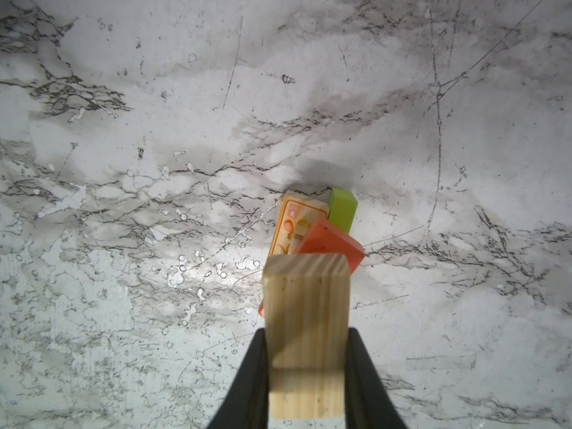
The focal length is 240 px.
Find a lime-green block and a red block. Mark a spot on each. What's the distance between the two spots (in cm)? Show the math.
Lime-green block: at (343, 201), depth ~ 14.6 cm
Red block: at (326, 238), depth ~ 12.0 cm
Offset in the image plane ~ 2.1 cm
Depth offset = 14.6 - 12.0 = 2.6 cm
Straight-line distance = sqrt(offset in the image plane**2 + depth offset**2) = sqrt(2.1**2 + 2.6**2) = 3.3 cm
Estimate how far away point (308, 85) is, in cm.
16.0
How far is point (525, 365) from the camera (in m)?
0.20
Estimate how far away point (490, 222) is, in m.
0.18
